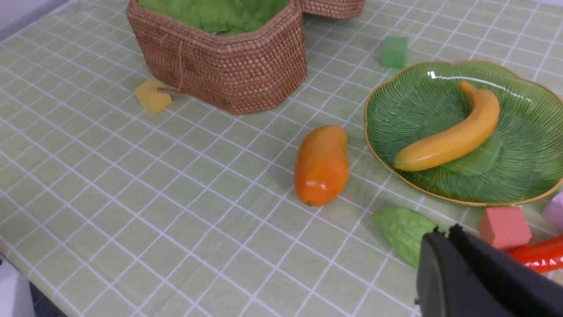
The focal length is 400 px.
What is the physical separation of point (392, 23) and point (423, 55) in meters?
0.11

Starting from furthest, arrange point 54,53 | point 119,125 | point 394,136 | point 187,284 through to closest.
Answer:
point 54,53
point 119,125
point 394,136
point 187,284

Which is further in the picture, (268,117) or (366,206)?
(268,117)

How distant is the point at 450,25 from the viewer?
0.70m

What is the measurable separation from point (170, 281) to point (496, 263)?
1.353ft

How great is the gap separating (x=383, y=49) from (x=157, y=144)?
1.223ft

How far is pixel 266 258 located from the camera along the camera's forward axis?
451 millimetres

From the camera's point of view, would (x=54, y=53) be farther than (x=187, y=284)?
Yes

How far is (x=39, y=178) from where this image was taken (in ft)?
1.87

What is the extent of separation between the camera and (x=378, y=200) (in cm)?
48.5

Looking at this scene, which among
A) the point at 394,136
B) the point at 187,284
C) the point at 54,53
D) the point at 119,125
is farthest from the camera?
the point at 54,53

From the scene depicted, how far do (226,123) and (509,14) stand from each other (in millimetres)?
533

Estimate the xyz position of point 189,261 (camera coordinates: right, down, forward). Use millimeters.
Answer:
(-115, 110, 460)

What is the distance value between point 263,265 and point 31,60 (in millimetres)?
661

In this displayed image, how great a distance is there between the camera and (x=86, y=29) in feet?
2.73

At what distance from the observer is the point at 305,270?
437 millimetres

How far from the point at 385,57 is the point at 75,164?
19.43 inches

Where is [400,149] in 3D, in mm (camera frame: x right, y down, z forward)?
(145, -21, 528)

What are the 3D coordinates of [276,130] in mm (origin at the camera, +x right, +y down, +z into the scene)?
(-20, -51, 582)

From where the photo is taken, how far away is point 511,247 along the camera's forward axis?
409 mm

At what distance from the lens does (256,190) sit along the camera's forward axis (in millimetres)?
514

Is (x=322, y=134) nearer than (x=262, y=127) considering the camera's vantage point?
Yes

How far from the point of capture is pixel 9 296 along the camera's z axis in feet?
1.50
